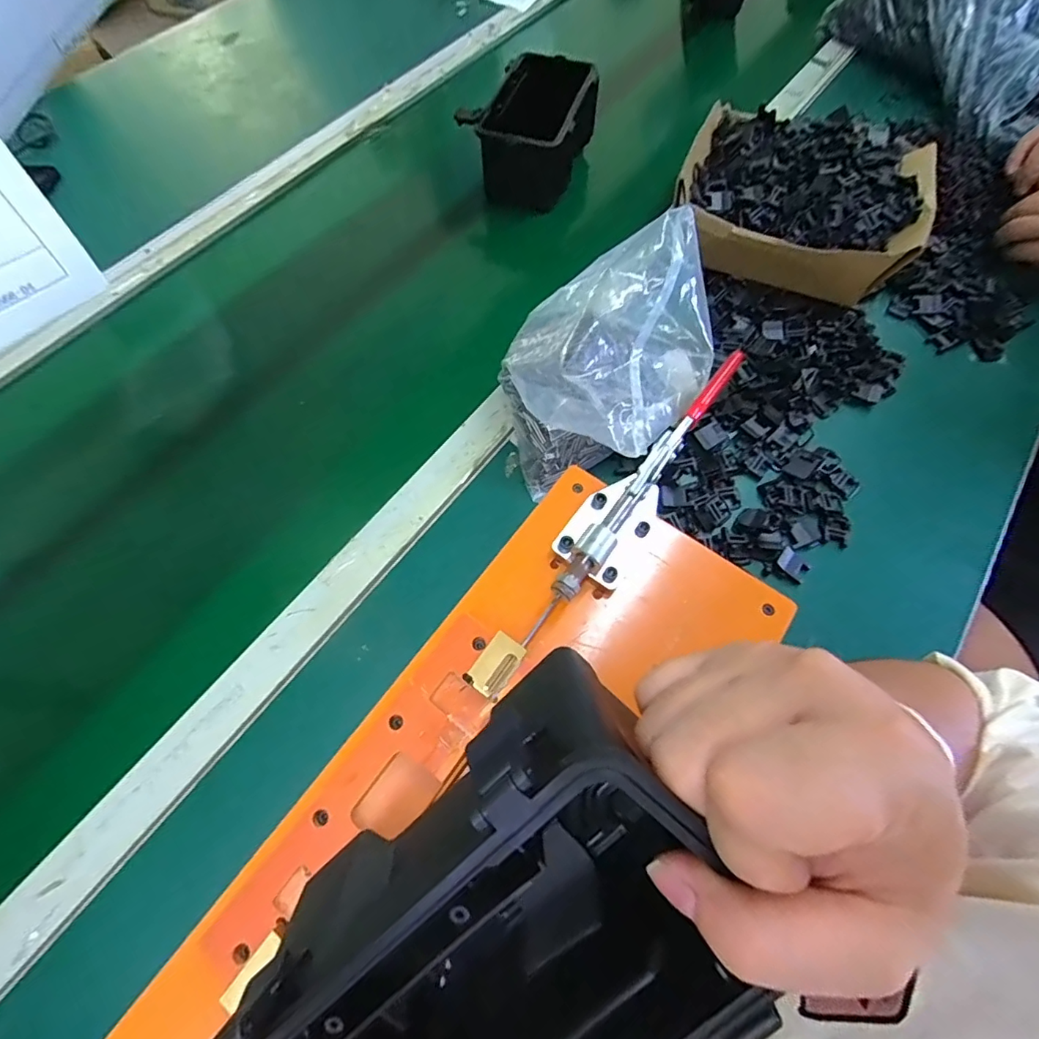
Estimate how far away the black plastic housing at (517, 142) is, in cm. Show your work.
Opposite edges: (529, 52), (529, 212)
Physical size ≈ 19.0 cm
Apparent size = 212 - 52 = 160 px
Focal length ≈ 520 px
Depth = focal length · physical size / apparent size = 520 · 19.0 / 160 = 61.8 cm
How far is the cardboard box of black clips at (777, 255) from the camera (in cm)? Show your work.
Opposite edges: (674, 184), (931, 233)
Physical size ≈ 26.4 cm
Apparent size = √((931 - 674)² + (233 - 184)²) = 262 px
Depth = focal length · physical size / apparent size = 520 · 26.4 / 262 = 52.4 cm
